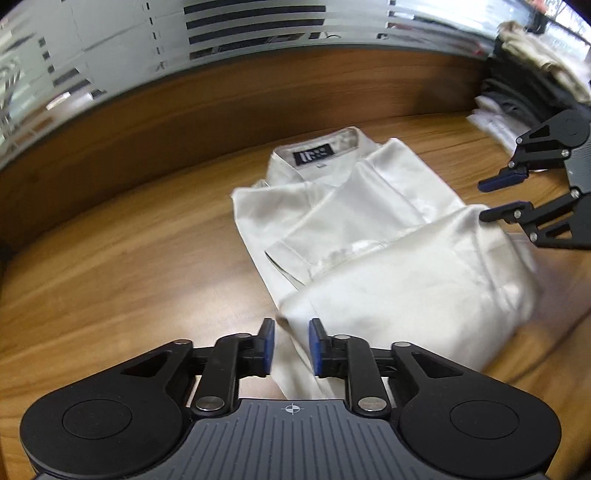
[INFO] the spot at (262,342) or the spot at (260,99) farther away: spot at (260,99)
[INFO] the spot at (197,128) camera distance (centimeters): 29
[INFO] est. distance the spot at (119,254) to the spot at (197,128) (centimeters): 17
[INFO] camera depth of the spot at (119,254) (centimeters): 27
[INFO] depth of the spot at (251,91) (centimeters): 28
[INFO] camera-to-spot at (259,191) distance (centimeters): 29
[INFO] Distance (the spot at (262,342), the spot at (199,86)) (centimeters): 28
